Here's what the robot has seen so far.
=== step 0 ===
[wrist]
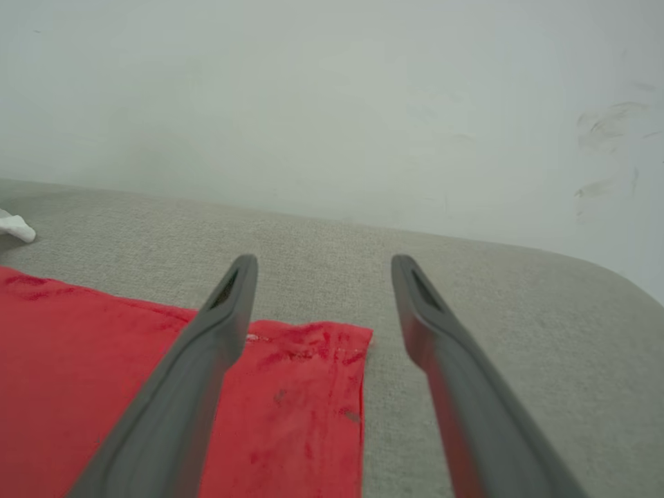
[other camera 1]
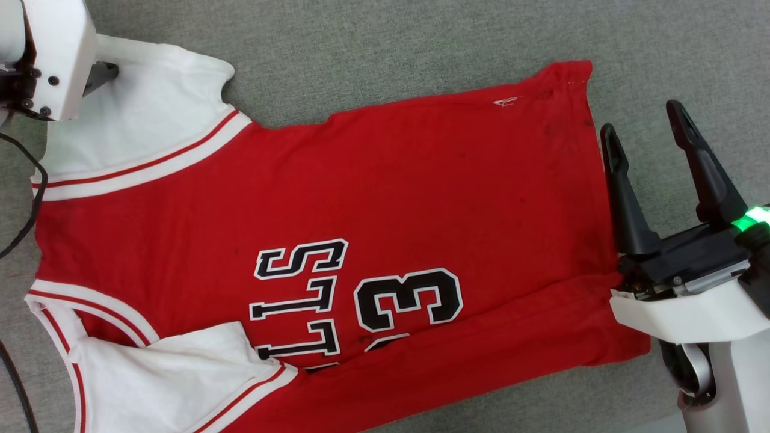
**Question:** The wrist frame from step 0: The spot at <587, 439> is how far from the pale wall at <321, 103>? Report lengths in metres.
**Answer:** 0.458 metres

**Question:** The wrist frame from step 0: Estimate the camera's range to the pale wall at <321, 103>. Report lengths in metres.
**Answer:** 0.480 metres

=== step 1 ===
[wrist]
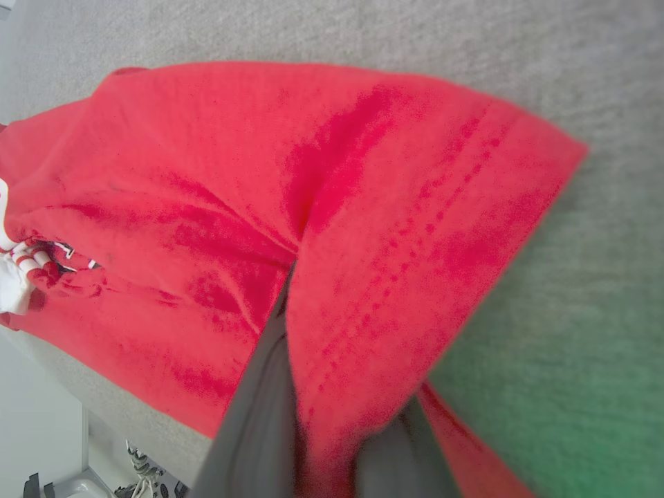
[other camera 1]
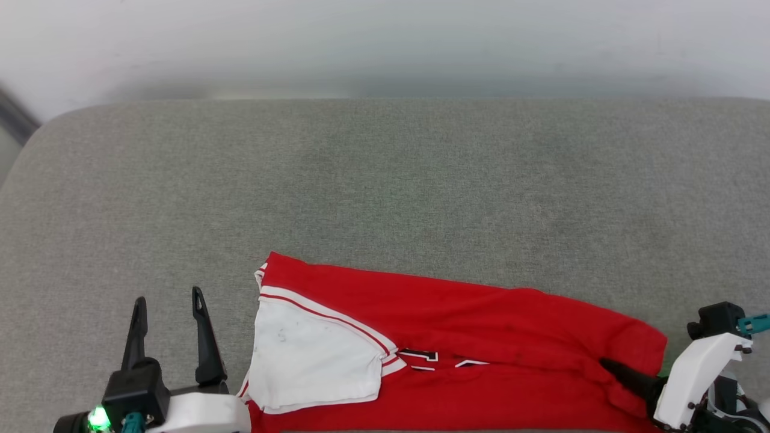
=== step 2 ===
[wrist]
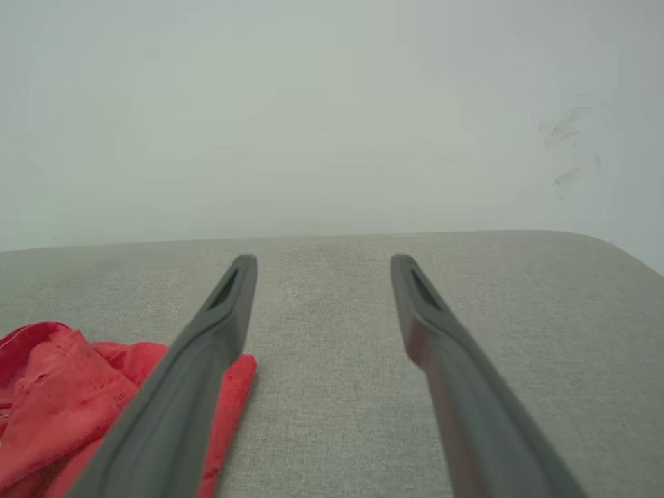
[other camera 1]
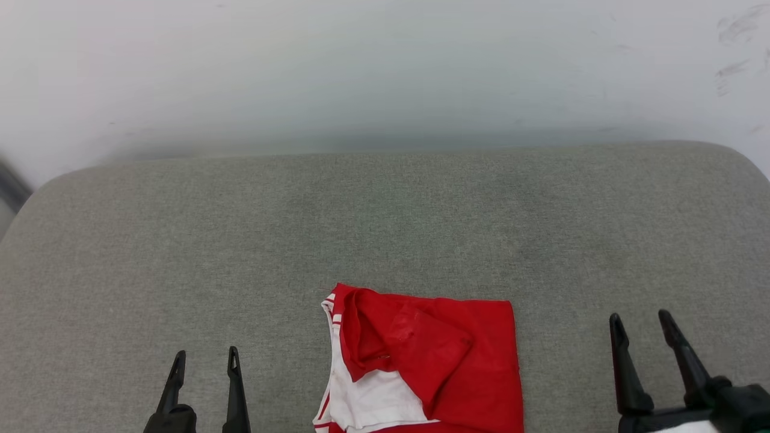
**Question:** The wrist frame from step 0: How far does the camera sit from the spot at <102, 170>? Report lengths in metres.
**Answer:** 0.581 metres

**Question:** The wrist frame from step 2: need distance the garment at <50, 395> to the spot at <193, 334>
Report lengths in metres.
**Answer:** 0.208 metres

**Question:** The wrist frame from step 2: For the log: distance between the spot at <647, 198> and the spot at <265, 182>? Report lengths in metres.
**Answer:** 0.718 metres

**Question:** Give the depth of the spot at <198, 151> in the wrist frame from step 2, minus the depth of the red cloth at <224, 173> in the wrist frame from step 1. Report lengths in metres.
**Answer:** 0.555 metres

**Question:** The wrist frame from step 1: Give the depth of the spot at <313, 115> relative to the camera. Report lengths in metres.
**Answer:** 0.087 metres

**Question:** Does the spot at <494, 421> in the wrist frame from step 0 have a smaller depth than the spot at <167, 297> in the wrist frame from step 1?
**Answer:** yes

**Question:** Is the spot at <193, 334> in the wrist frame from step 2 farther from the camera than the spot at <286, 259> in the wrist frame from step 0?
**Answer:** no

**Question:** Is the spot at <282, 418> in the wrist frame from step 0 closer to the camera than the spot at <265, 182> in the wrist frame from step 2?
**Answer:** yes

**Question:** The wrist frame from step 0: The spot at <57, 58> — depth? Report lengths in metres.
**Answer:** 0.491 metres

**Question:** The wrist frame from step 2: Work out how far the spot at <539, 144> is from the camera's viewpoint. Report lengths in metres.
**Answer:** 0.599 metres

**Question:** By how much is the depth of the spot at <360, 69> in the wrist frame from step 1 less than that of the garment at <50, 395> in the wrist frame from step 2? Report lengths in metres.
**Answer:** 0.118 metres

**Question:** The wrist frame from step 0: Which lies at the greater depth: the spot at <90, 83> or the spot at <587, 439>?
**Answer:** the spot at <90, 83>

